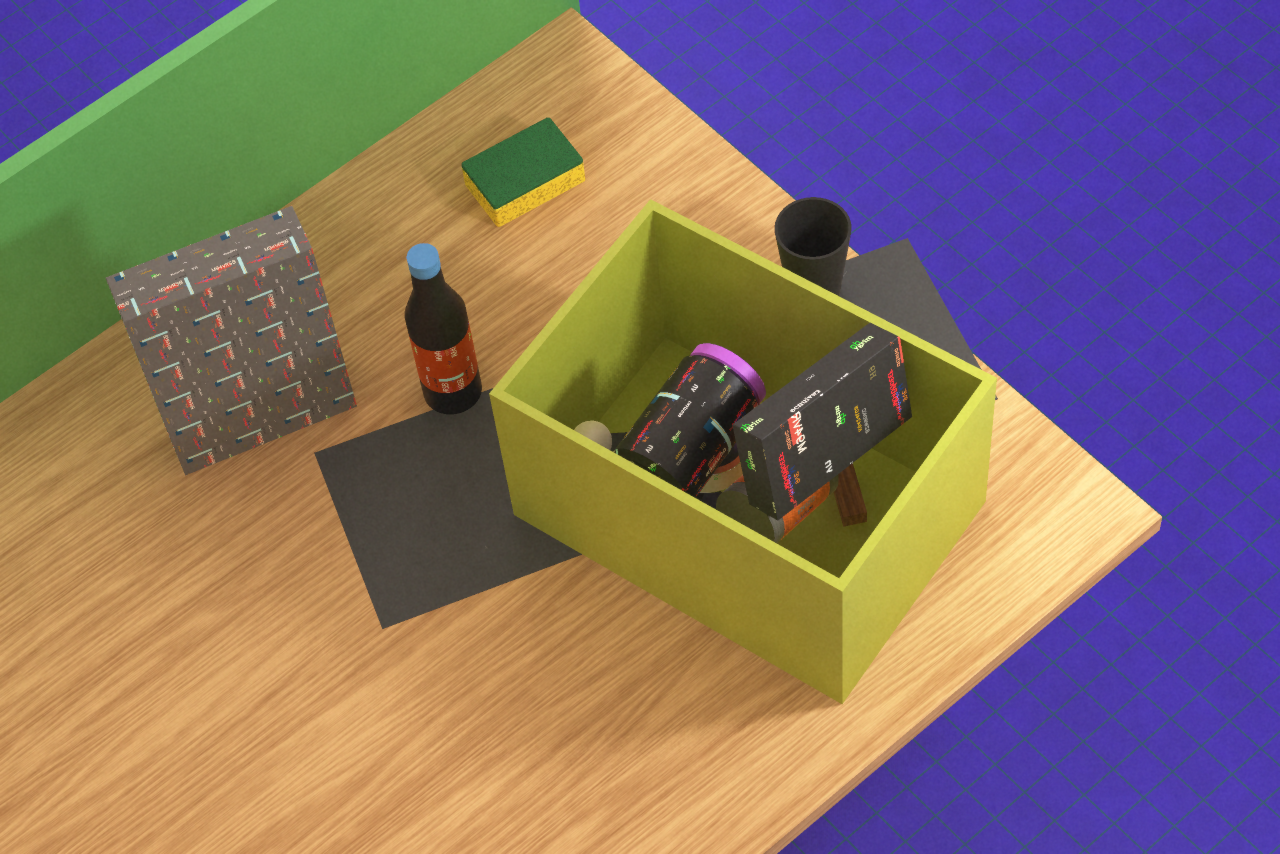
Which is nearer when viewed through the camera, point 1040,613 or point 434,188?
point 1040,613

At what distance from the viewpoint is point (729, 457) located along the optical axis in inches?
99.26

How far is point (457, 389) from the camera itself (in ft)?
8.71

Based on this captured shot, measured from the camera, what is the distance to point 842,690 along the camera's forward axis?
2468mm

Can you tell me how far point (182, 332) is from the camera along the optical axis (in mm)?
2489

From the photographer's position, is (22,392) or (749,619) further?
(22,392)

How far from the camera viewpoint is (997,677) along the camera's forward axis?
125.25 inches

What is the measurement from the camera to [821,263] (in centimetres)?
263.7

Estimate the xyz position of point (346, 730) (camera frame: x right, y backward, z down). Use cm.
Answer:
(-27.6, -251.1, 28.5)

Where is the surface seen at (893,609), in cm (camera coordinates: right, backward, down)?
(23.6, -248.8, 17.0)

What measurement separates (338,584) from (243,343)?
0.25 metres

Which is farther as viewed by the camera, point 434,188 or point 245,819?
point 434,188

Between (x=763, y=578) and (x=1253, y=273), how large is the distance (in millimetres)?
1322

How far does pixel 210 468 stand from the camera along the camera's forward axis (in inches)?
105.31

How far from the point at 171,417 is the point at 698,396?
20.68 inches

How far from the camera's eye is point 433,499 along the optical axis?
263.9 cm

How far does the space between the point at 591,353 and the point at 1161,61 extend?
1394mm
